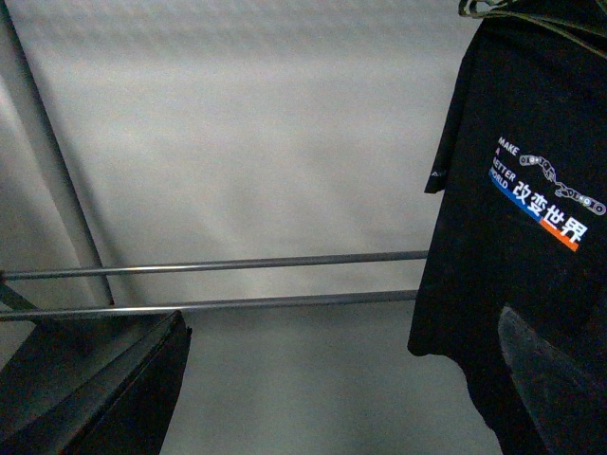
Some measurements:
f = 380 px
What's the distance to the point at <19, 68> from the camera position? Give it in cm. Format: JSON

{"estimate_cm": 114.7}

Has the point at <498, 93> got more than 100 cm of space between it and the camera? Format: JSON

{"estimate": false}

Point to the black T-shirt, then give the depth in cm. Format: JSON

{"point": [530, 236], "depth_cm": 60.9}

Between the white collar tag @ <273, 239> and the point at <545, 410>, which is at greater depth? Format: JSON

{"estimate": null}

